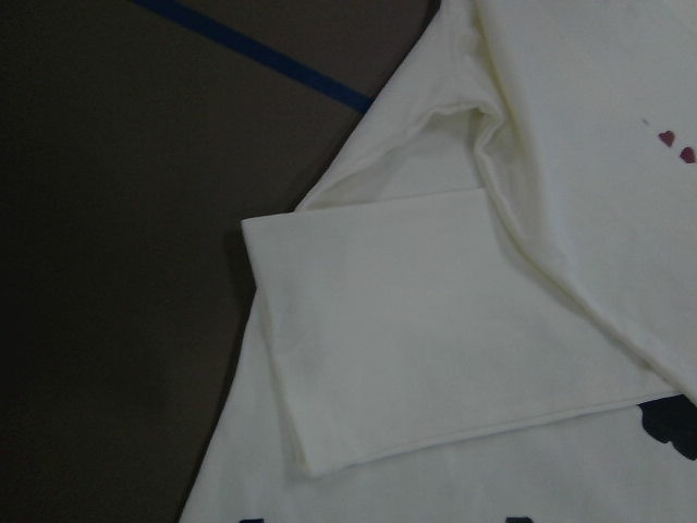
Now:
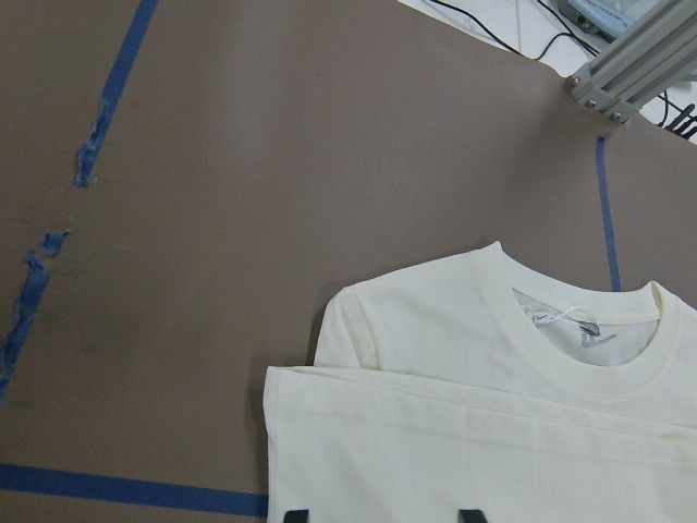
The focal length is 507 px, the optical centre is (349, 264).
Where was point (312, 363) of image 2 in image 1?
out of view
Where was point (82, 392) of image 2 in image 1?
out of view
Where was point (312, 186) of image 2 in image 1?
out of view
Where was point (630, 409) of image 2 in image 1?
out of view
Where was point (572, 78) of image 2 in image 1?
out of view
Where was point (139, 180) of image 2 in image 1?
out of view
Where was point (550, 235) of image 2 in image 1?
out of view
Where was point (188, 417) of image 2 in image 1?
out of view
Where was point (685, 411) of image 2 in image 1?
out of view
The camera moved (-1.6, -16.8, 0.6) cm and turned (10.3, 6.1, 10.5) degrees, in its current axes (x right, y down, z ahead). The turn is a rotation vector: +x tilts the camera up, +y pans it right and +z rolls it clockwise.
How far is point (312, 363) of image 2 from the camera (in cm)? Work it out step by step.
Same point in image 1: out of view, so can't triangulate
Depth by eye: about 29.0 cm
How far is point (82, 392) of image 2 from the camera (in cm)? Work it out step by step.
Same point in image 1: out of view, so can't triangulate
Depth by eye: about 23.8 cm
